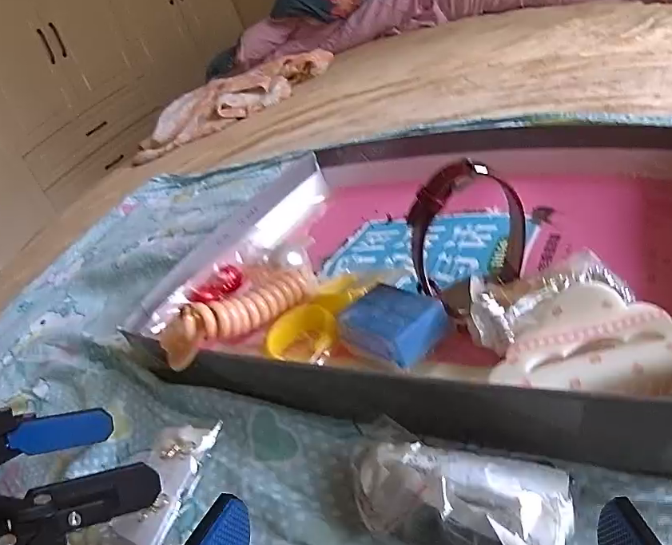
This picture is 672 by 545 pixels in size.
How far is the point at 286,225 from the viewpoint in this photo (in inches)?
15.15

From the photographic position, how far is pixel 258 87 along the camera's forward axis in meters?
1.125

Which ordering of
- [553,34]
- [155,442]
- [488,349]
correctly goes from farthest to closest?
[553,34] > [155,442] > [488,349]

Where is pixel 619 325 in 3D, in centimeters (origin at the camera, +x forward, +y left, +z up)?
(14.6, -9.5, -1.5)

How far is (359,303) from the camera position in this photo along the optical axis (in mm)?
217

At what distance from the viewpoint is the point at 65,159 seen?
2.074m

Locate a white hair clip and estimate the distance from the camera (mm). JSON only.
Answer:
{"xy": [603, 345], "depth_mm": 143}

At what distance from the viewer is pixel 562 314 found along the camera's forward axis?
0.512 feet

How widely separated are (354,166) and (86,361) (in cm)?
26.0

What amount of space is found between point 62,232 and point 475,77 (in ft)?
2.814

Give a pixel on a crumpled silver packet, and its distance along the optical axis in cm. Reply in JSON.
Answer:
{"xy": [467, 504], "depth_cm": 12.6}

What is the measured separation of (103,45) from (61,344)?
235.8 centimetres

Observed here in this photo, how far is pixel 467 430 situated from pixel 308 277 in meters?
0.136

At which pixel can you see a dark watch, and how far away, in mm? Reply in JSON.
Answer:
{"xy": [467, 225], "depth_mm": 283}

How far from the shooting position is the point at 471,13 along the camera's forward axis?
129.0 cm

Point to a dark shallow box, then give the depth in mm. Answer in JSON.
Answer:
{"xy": [507, 412], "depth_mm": 140}

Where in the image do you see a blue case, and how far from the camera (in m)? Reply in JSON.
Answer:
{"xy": [391, 325], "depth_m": 0.196}

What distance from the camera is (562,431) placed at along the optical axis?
0.436ft

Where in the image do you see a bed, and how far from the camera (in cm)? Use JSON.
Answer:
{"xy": [587, 65], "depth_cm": 53.2}

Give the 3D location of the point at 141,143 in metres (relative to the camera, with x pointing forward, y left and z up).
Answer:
(1.314, 0.565, 0.390)

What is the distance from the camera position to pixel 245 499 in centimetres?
18.5

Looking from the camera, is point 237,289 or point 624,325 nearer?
point 624,325

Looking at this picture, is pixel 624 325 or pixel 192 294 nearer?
pixel 624 325
